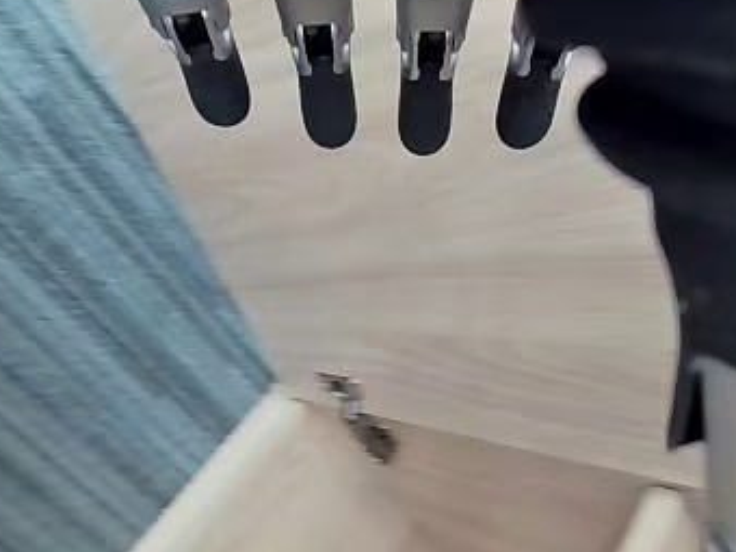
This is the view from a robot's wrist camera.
> How far off is the spot at pixel (293,375) from whoever took this picture (m)? Use a full sentence.
Along the camera's viewing axis, the spot at pixel (293,375) is 0.650m out.
> Now find how far the spot at pixel (72,202) is from the spot at pixel (641,362). Measure in m. Use a full sentence.
The spot at pixel (72,202) lies at a distance from the spot at pixel (641,362) of about 0.513m.
> Distance, the spot at pixel (362,535) to the spot at pixel (427,111) (m)? Use a full sentence.
As the crow flies, the spot at pixel (362,535) to the spot at pixel (427,111) is 0.624m.
